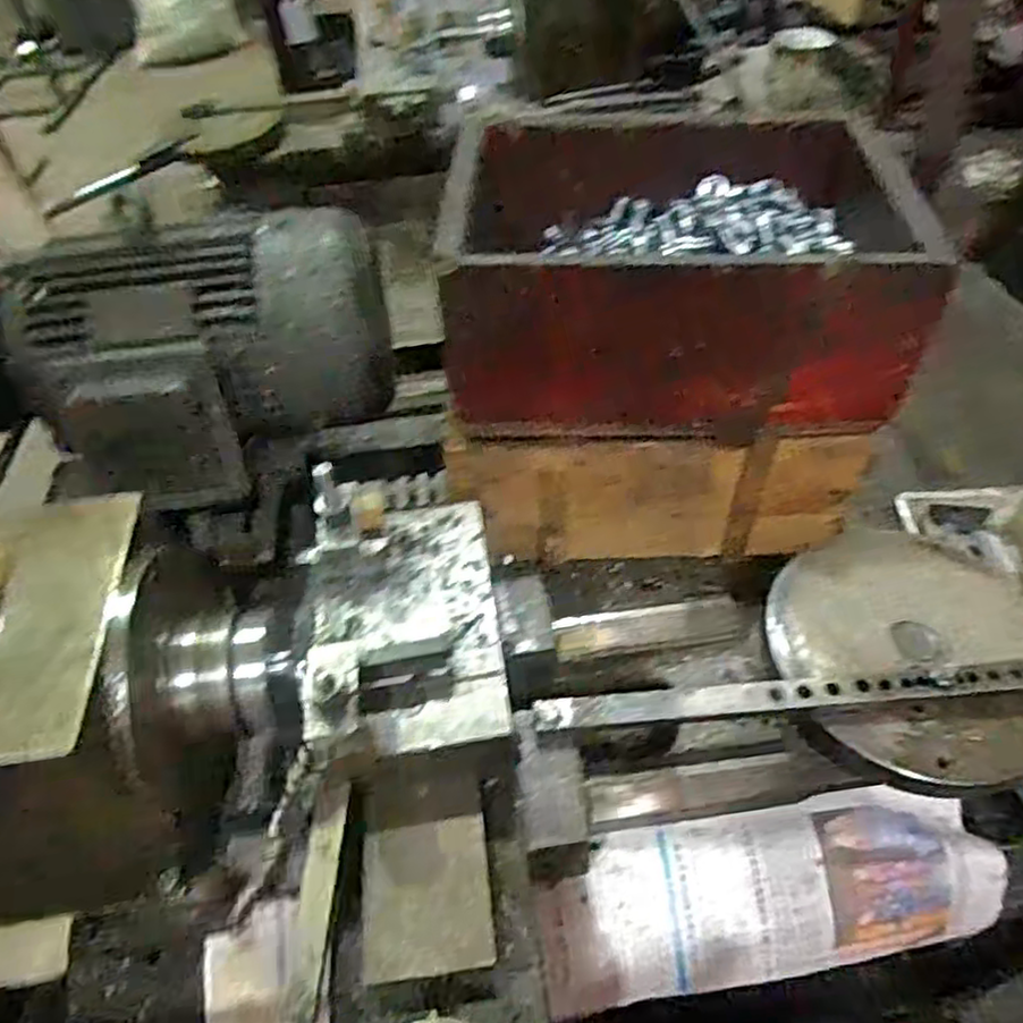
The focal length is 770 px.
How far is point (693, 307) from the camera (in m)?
0.567
